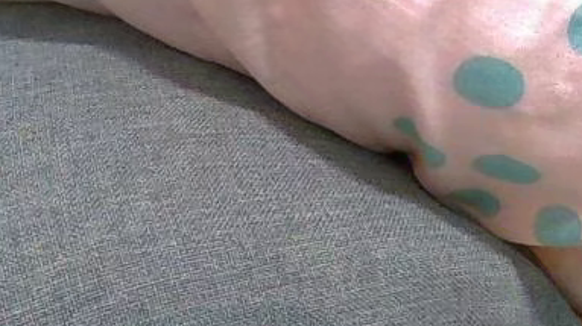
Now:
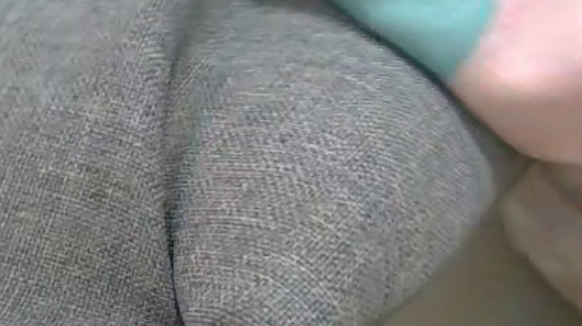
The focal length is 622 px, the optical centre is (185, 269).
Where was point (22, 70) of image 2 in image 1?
out of view
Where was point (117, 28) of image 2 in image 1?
out of view
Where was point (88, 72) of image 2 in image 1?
out of view
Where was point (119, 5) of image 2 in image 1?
out of view
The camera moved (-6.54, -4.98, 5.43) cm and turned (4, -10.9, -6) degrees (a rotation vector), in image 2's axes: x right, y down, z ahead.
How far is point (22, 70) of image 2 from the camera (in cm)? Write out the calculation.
Same point in image 1: out of view, so can't triangulate
Estimated depth ≈ 10.7 cm
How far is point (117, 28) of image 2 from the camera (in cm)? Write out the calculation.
Same point in image 1: out of view, so can't triangulate
Estimated depth ≈ 11.0 cm
